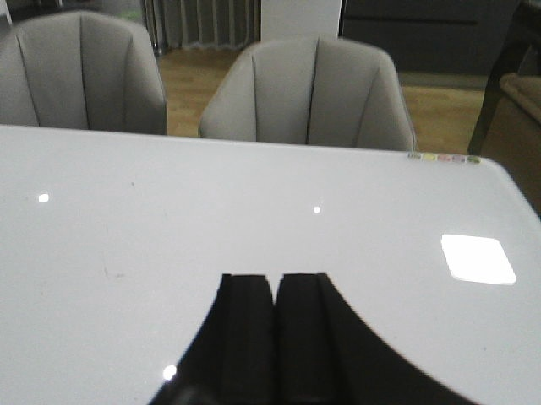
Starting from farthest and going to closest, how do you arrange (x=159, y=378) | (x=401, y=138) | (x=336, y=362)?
(x=401, y=138)
(x=159, y=378)
(x=336, y=362)

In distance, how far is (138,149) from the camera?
2.685 feet

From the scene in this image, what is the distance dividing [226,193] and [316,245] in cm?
18.8

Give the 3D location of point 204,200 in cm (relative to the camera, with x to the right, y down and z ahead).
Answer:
(-10.4, 1.3, 68.8)

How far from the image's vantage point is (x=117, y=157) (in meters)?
0.793

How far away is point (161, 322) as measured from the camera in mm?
488

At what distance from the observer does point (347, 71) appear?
3.049 ft

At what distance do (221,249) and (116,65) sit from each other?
0.708m

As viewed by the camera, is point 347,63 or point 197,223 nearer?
point 197,223

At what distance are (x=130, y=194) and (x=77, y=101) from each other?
1.919 ft

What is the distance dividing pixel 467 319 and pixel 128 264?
0.436 metres

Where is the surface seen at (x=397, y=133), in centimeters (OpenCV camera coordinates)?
(27.0, -12.3, 86.6)

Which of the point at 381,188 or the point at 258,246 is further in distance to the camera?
the point at 381,188

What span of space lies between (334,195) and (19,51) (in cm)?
89.9

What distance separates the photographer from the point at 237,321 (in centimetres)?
9.2

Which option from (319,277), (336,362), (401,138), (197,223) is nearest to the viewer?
(336,362)

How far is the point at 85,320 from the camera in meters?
0.489

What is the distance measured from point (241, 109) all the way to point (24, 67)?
0.588 meters

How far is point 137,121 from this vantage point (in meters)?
1.079

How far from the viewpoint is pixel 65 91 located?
3.675ft

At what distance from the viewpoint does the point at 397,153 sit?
0.833m

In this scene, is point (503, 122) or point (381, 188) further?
point (503, 122)

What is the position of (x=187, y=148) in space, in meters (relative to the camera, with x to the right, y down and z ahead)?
(-0.159, -0.087, 0.825)
